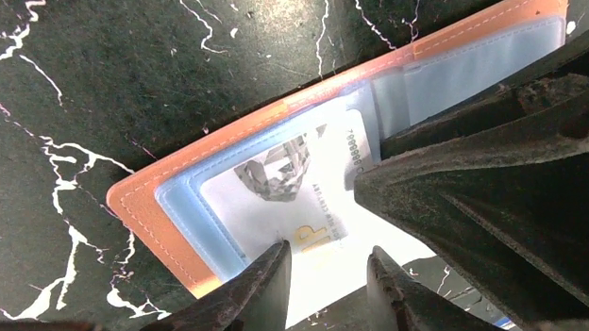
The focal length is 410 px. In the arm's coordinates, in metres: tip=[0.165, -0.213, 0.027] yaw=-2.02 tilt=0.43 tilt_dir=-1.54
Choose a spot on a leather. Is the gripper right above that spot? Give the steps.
Leather: at (540, 3)
Spot straight below the gripper: (317, 232)
Gap right in the image ≈ 0.082 m
Gap up in the image ≈ 0.074 m
Image right, in the arm's axes = (cos(yaw), sin(yaw)) = (cos(-2.02), sin(-2.02)) = (-0.434, -0.901)
Image up, in the arm's axes = (-sin(yaw), cos(yaw)) = (0.901, -0.434)
Move = gap right × image right + gap up × image up = 0.082 × (-0.434, -0.901) + 0.074 × (0.901, -0.434) = (0.031, -0.106) m
Target = tip + move = (0.165, -0.213) + (0.031, -0.106) = (0.196, -0.319) m
Distance to move = √(0.031² + (-0.106)²) = 0.110 m
Lined up (within 0.02 m)? 0.110 ≥ 0.02, so no
